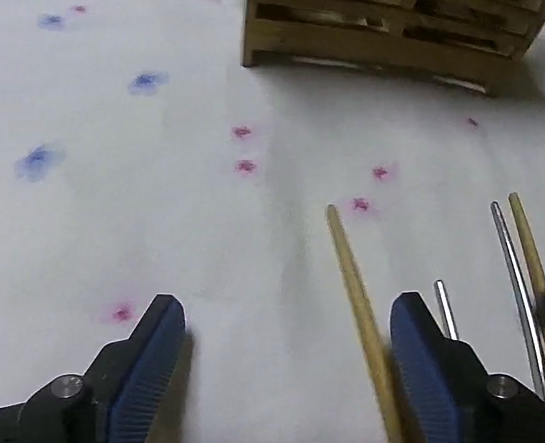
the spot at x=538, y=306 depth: 153mm.
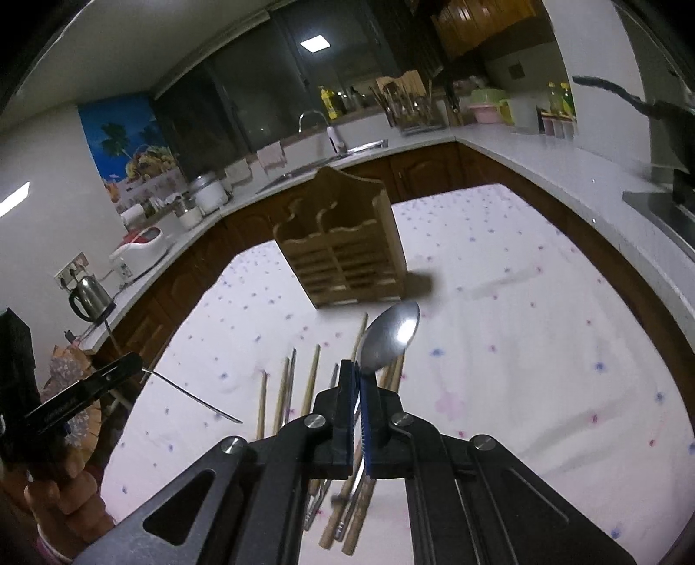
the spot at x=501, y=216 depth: 428mm.
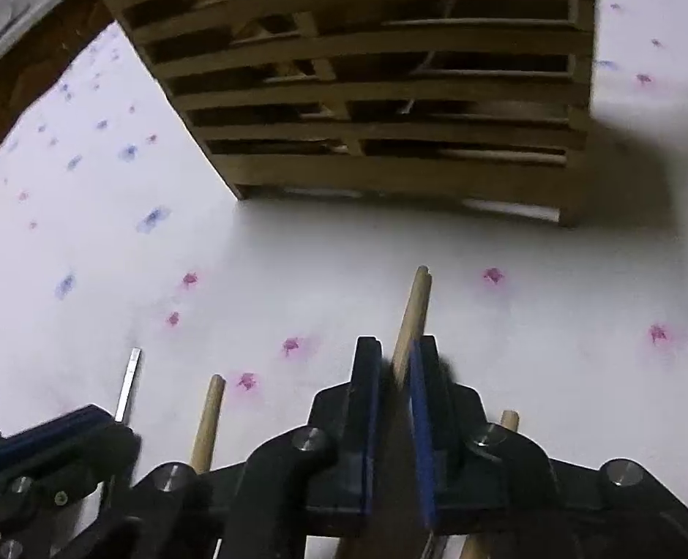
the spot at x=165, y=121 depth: 253mm.
